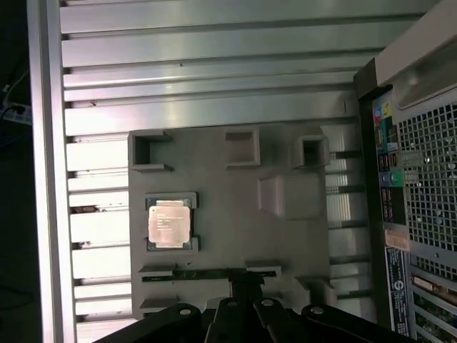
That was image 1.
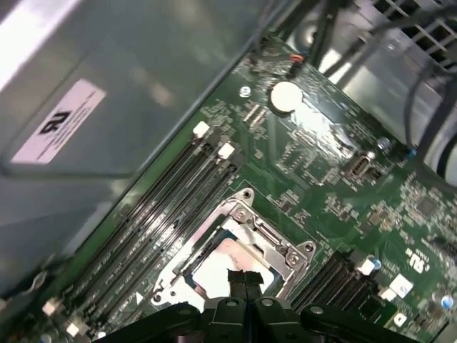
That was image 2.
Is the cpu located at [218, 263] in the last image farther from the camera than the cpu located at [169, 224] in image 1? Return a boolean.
False

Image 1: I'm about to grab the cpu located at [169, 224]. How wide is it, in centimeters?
Approximately 4.3 centimeters

